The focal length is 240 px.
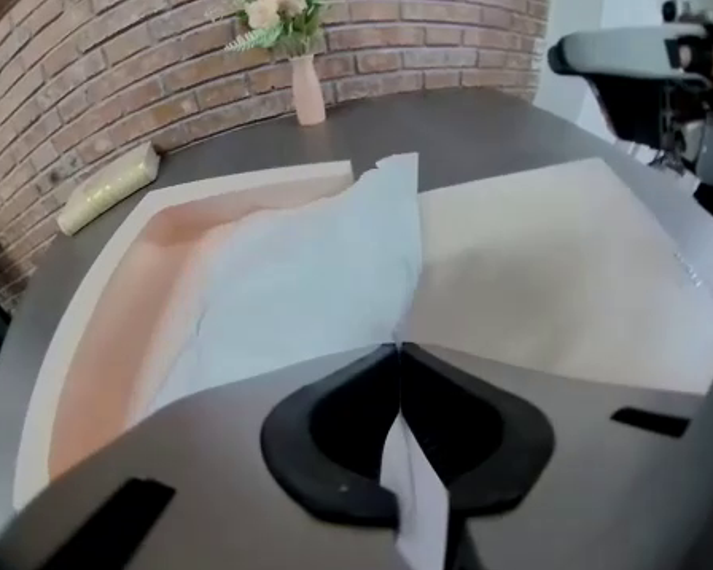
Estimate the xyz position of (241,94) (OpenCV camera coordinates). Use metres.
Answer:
(-0.279, -0.404, 0.420)

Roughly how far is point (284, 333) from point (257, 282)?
54 mm

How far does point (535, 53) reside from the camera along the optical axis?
0.408 m

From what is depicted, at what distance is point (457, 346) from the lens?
15.6 cm

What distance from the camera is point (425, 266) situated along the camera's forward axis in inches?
7.61

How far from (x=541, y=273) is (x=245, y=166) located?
0.424 meters

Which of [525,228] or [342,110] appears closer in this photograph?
[525,228]

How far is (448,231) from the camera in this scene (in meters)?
0.205

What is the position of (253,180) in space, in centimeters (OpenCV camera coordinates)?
(-10.5, -9.9, 22.0)

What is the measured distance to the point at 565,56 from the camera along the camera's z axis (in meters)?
0.070

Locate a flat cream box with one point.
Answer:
(107,188)

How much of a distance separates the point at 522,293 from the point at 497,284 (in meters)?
0.022

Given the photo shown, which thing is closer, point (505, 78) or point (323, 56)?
point (323, 56)

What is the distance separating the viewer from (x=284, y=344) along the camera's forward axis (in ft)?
0.544

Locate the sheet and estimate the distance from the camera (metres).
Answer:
(309,279), 0.177 metres

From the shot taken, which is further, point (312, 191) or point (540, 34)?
point (540, 34)

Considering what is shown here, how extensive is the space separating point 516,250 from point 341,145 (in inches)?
12.06

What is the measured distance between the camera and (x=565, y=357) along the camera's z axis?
13.0cm

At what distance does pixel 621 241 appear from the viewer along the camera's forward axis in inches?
5.36
